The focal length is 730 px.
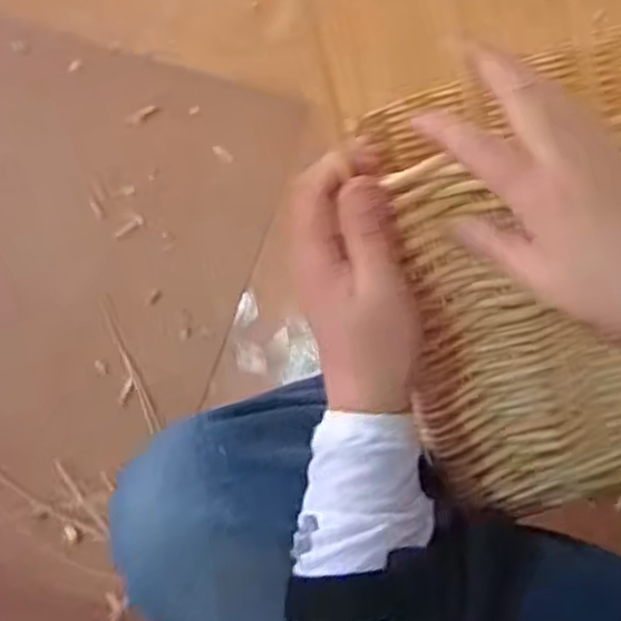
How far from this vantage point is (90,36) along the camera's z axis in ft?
3.44

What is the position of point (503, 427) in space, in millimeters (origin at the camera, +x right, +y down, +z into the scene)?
(128, 74, 485)

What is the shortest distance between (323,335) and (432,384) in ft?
0.33

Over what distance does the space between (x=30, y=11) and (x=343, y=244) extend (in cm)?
88.6

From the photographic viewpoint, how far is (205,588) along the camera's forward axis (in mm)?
433

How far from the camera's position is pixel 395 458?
378 millimetres

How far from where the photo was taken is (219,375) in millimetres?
921

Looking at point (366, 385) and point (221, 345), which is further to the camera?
point (221, 345)

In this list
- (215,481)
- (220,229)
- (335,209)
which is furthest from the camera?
(220,229)

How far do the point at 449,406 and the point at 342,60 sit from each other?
2.223ft

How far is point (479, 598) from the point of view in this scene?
1.338 ft

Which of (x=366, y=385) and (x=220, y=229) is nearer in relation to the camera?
(x=366, y=385)

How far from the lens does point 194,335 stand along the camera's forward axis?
0.92 meters

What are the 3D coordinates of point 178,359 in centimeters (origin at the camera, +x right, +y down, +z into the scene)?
(-14.4, 4.8, 92.0)

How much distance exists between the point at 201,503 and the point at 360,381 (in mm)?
113

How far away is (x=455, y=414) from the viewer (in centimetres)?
46.6

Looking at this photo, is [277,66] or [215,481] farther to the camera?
[277,66]

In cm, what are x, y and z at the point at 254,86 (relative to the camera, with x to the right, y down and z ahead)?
(-7.0, -29.2, 93.9)

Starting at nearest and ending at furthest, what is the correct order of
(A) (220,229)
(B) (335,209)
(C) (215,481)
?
(B) (335,209) < (C) (215,481) < (A) (220,229)

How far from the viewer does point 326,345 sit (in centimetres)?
38.0

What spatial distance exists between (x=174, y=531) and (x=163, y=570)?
0.02 meters

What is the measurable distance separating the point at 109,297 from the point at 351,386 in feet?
1.97

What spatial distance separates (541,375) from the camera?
459 mm
